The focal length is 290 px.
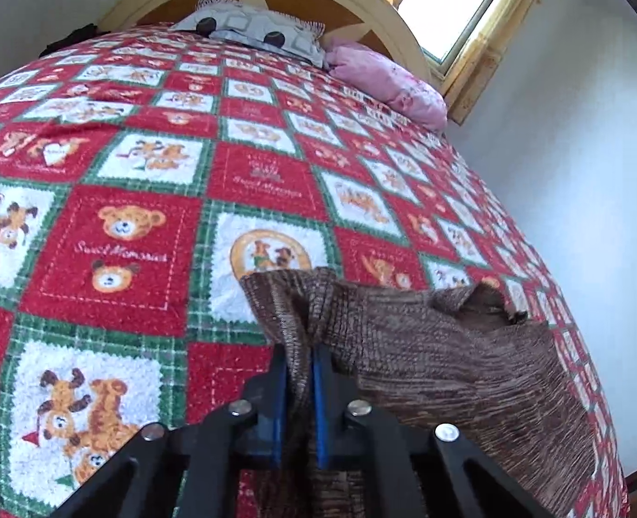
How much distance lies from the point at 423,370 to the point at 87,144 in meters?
0.298

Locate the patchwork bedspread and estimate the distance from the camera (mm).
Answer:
[121, 242], 129 mm

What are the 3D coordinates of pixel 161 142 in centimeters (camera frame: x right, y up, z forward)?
(-13.3, 10.3, 20.5)

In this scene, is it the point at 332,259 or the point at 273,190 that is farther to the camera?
the point at 273,190

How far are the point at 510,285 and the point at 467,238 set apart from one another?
0.103 meters

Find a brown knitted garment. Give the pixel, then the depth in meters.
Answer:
(448,362), 0.157 meters

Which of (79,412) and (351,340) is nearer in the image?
(79,412)

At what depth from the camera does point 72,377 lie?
0.258 feet

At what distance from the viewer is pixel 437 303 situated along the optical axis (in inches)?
7.28

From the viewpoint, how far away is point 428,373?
0.474 feet

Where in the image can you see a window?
(453,7)

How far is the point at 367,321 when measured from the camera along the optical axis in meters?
0.148

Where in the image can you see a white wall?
(588, 195)

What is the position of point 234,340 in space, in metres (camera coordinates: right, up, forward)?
(-0.039, -0.038, 0.126)

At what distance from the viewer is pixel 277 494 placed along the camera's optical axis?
0.076 m

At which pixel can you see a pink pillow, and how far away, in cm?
(388,87), 98.6 cm

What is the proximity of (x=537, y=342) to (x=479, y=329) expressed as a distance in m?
0.142

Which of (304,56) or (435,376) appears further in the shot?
(304,56)

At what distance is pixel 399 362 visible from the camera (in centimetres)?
13.9

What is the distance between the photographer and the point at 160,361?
0.104 m

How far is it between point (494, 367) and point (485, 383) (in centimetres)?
2.7

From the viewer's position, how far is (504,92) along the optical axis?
145.6 centimetres

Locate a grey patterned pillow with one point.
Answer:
(254, 32)
